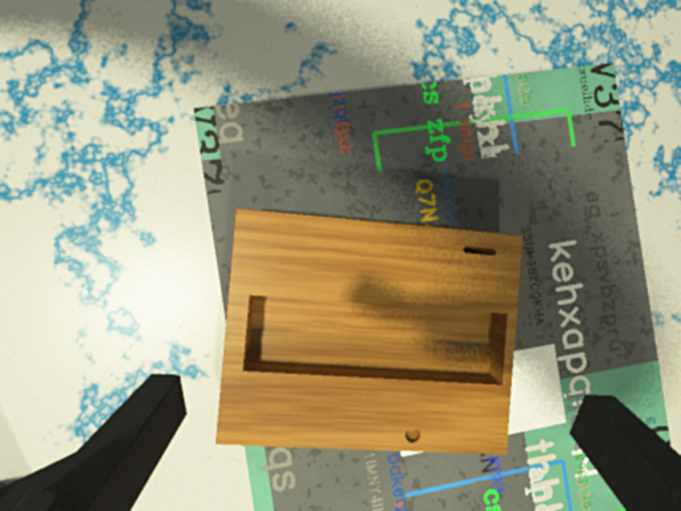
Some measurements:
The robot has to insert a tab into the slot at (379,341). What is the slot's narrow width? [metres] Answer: approx. 0.05 meters
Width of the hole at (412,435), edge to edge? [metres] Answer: approx. 0.01 meters
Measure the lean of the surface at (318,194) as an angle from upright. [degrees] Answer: approx. 90°
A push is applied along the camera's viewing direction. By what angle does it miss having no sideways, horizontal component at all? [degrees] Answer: approx. 5°
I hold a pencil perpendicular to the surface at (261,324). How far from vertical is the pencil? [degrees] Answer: approx. 0°
